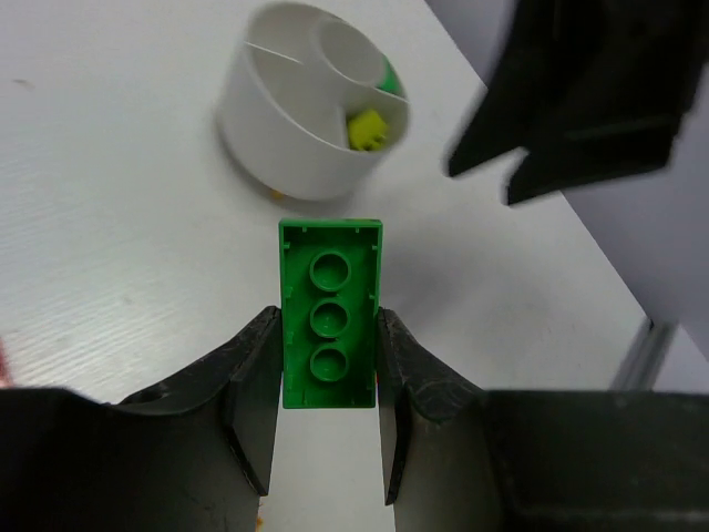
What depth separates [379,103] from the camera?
1.211 ft

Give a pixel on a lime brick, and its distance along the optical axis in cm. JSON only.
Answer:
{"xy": [369, 130], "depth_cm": 34.4}

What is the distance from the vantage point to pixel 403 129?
368 millimetres

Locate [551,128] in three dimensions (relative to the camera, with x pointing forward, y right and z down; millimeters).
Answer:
(186, 88, -61)

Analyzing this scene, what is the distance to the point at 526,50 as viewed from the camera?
0.213m

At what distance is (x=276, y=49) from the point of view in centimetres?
38.3

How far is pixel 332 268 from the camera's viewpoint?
136 millimetres

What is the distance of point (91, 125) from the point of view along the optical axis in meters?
0.324

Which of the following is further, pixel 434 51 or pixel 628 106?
pixel 434 51

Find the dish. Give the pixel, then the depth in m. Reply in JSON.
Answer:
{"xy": [278, 133], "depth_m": 0.311}

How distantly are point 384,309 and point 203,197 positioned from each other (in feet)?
0.836

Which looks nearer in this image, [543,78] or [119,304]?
[543,78]

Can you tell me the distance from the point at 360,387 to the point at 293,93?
0.265 meters

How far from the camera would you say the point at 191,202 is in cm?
34.2

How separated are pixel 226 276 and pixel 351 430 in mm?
153

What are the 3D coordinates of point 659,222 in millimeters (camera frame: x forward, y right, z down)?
(636, 464, -71)

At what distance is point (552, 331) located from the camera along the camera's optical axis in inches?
20.32

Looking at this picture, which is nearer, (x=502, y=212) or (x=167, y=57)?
(x=167, y=57)

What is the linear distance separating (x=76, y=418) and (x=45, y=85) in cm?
37.2
